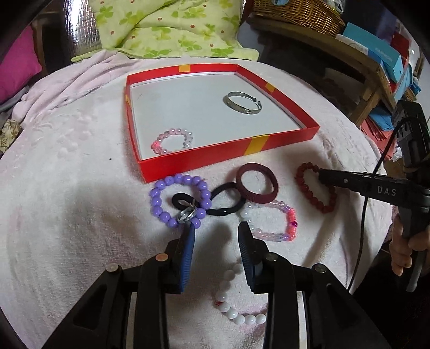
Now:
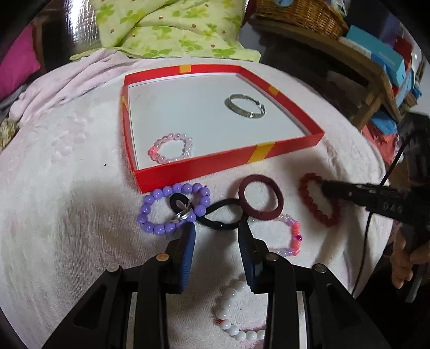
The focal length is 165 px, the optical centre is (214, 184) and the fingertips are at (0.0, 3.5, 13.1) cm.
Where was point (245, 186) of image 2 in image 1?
[242, 173]
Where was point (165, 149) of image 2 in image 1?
[167, 143]
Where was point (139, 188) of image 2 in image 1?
[143, 177]
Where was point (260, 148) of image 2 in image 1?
[256, 140]
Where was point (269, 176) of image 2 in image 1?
[266, 166]
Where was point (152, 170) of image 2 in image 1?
[155, 160]
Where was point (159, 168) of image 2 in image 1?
[162, 158]
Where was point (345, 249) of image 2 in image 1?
[342, 236]
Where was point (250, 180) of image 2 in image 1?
[247, 168]
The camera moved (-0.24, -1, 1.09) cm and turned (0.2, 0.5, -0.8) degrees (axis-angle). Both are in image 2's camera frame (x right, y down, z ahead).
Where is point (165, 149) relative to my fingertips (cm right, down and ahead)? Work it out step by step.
Same point in image 1: (167, 143)
Lens distortion: small
Corrected for the turn = (167, 143) rotated by (-0.2, -0.5, 0.8) degrees = (166, 143)
Parallax in y = 143 − 149 = -6 px, too small to triangulate
Depth by eye ≈ 17.1 cm
Right of the camera ≈ -5.3 cm
Down from the camera ≈ -3.8 cm
From the fingertips = (right, down, depth) − fingertips = (-5.3, -3.8, 17.1) − (0.0, 3.5, 13.1) = (-5.3, -7.3, 4.0) cm
Between the fingers? no
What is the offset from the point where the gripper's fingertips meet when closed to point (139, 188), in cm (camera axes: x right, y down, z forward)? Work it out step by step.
Same point in image 1: (143, 177)
Lens distortion: small
Corrected for the turn = (143, 177) rotated by (-0.2, -0.5, 0.8) degrees = (141, 177)
Parallax in y = 177 − 188 = -11 px
Pixels from centre = 177 − 184 = -7 px
Depth = (focal length × move down − pixels from centre × move ahead) ÷ parallax = (165 × (-1) − (-7) × 1.09) ÷ (-11) = (-165 − (-7.63)) ÷ (-11) = -157.37 ÷ (-11) = 14.3 cm
Right of the camera ≈ -7.0 cm
Down from the camera ≈ 0.4 cm
From the fingertips = (right, down, depth) − fingertips = (-7.0, 0.4, 14.3) − (0.0, 3.5, 13.1) = (-7.0, -3.1, 1.2) cm
Between the fingers? no
